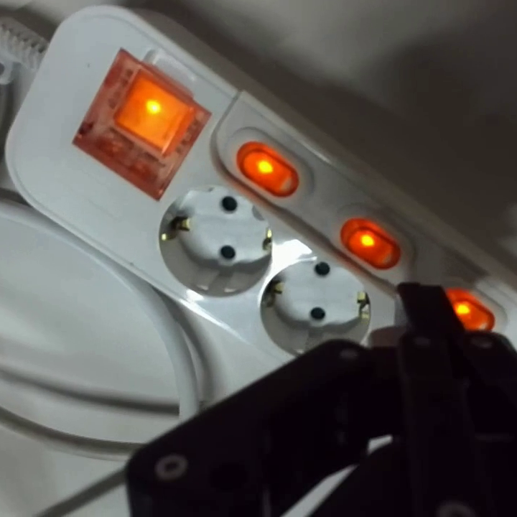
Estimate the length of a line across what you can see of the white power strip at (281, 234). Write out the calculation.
True size ≈ 7.7 cm
Edges: (214, 326), (344, 149)
Size in pixels = sqrt((344 - 214)^2 + (326 - 149)^2) = 220 px
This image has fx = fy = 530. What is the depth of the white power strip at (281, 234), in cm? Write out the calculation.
Distance from the camera = focal length * true size / size in pixels = 530 * 7.7 / 220 = 18.6 cm
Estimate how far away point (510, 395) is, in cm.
10.0
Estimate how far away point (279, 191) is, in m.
0.17
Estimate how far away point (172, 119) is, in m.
0.17
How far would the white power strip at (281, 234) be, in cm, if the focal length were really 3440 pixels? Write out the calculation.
Distance from the camera = focal length * true size / size in pixels = 3440 * 7.7 / 220 = 120.4 cm
